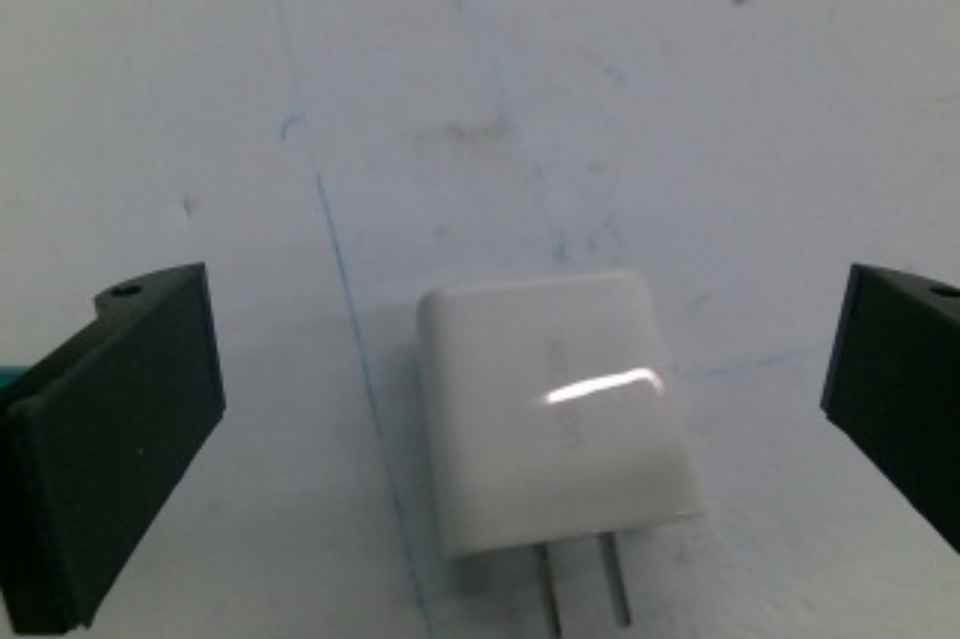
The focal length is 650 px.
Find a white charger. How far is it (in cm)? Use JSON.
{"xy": [563, 465], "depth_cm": 11.0}
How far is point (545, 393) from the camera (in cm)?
11.5
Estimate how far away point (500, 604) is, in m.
0.13
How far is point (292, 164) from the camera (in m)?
0.17
